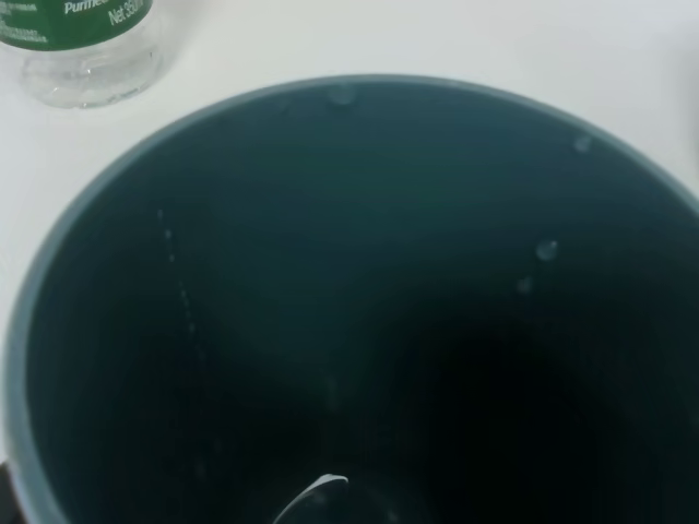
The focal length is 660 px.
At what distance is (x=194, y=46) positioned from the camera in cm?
27.9

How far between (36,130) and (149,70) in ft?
0.15

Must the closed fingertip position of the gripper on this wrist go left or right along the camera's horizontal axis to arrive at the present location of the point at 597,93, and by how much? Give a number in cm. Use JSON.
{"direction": "right", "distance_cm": 9.7}

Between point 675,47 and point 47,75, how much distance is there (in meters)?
0.26

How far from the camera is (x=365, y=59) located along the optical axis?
0.28 meters

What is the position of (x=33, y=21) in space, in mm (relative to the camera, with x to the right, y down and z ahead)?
(-103, -78, 218)

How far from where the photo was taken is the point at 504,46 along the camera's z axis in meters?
0.29

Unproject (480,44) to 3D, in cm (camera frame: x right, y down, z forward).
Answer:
(5.6, -9.5, 29.2)

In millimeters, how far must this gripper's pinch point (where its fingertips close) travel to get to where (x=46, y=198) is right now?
152

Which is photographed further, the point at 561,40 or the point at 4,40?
the point at 561,40

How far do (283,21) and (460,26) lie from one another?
0.08 metres

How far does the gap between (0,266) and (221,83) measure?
0.357 ft

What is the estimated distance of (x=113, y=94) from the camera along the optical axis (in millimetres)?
252

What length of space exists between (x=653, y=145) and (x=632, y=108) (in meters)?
0.02

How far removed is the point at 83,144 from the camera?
23.9 centimetres

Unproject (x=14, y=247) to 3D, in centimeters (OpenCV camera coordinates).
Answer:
(-10.3, -0.5, 20.5)

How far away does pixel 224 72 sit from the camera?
0.877ft

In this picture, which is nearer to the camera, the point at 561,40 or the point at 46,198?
the point at 46,198

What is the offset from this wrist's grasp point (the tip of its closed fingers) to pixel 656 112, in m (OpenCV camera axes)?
(0.118, -0.089, 0.145)

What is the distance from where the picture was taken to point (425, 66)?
278 millimetres

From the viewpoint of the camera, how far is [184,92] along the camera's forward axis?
10.13 inches

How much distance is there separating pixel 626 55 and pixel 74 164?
0.23 m

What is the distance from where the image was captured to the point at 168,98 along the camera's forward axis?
255 mm
